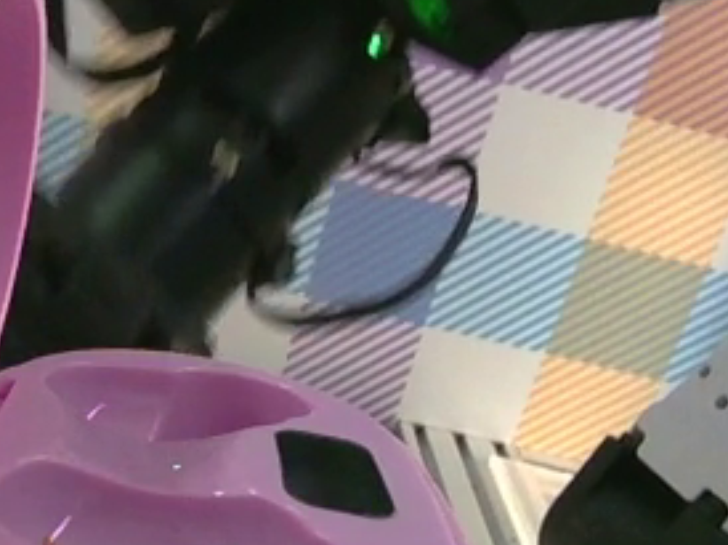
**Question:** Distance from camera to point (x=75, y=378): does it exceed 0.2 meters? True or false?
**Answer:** false

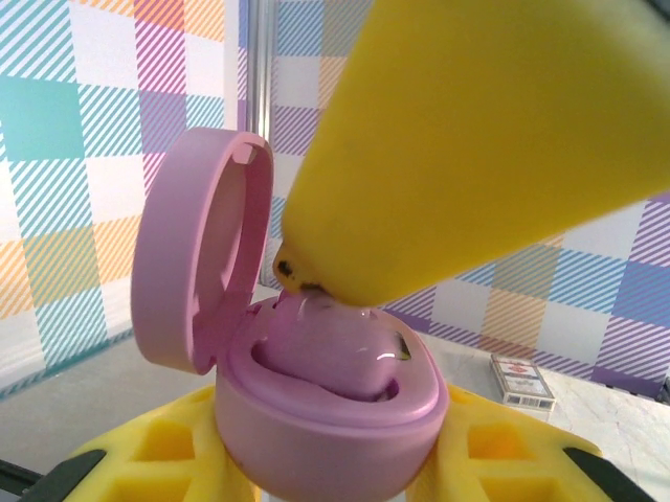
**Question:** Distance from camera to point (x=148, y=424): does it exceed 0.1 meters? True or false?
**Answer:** false

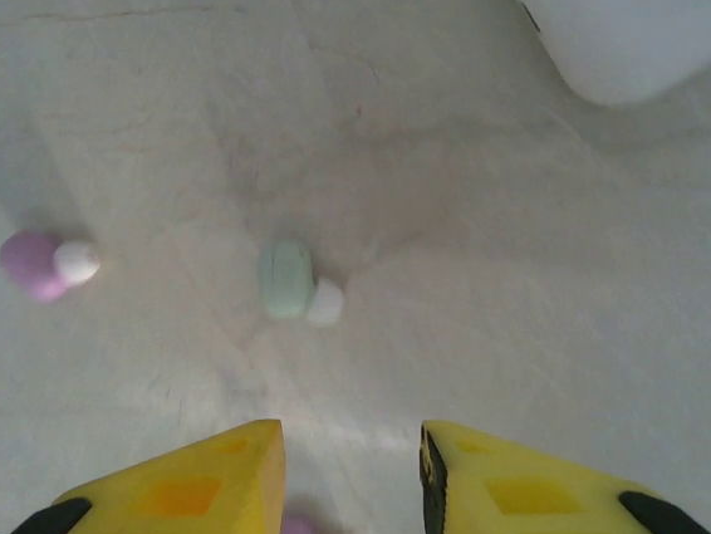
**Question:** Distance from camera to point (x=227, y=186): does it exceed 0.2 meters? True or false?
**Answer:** false

